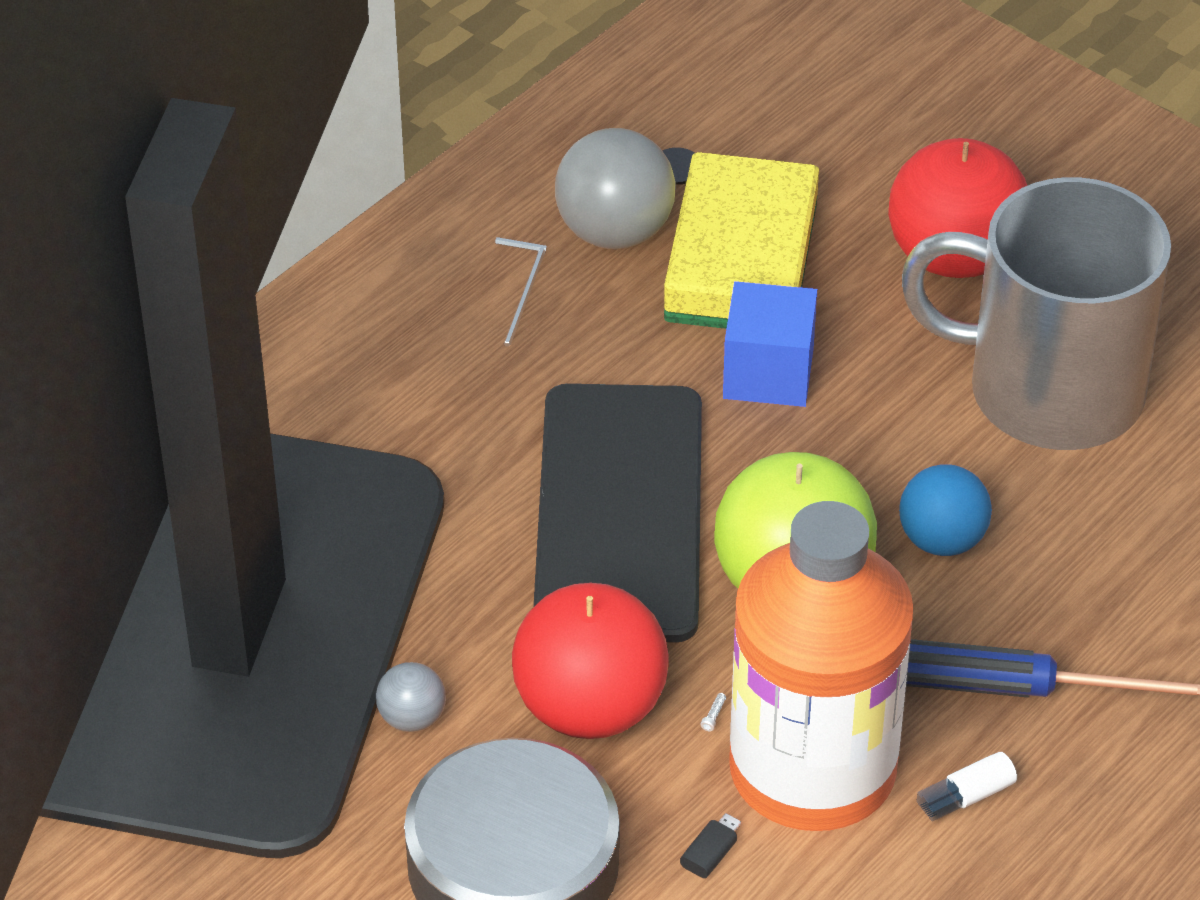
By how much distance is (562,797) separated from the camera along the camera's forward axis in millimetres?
1365

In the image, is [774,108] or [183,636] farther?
[774,108]

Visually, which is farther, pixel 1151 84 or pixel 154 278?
pixel 1151 84

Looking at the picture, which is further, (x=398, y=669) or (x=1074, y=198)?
(x=1074, y=198)

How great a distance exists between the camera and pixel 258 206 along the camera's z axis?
1.43 meters

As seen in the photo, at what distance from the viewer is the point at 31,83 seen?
1.13 meters

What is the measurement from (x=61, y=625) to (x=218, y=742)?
0.17 meters

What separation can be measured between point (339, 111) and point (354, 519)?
682 millimetres

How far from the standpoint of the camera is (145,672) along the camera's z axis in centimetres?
144.1

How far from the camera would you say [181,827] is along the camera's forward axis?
1.39 meters

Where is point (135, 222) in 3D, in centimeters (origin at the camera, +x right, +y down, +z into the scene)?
(-16.9, -8.3, 125.3)

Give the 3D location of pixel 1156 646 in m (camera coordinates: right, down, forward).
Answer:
(0.237, 0.084, 1.462)

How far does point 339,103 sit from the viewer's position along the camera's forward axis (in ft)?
6.99

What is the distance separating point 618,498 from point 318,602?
0.14 meters

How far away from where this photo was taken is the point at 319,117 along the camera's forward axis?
4.955 ft

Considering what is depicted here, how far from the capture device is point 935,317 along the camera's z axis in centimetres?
155.2

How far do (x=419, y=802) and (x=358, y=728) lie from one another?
0.224 ft
